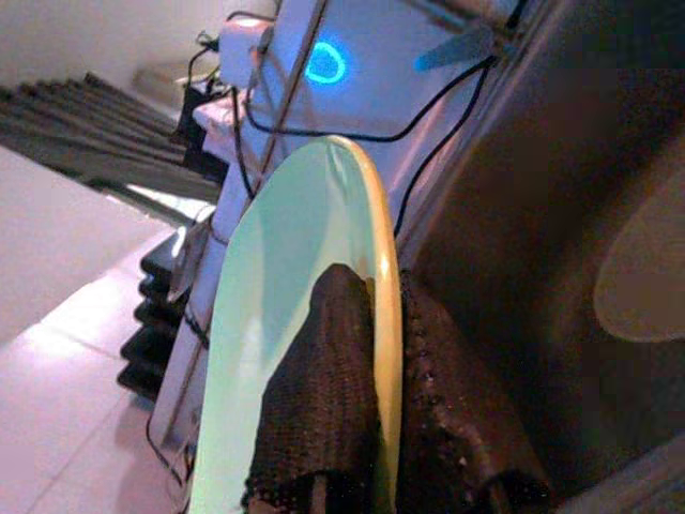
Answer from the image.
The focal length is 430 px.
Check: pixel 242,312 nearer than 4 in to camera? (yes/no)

no

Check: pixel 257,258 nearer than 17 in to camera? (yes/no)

yes

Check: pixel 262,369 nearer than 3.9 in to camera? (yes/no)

no

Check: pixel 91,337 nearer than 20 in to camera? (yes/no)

no

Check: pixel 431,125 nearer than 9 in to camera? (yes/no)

no

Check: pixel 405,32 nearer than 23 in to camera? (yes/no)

yes

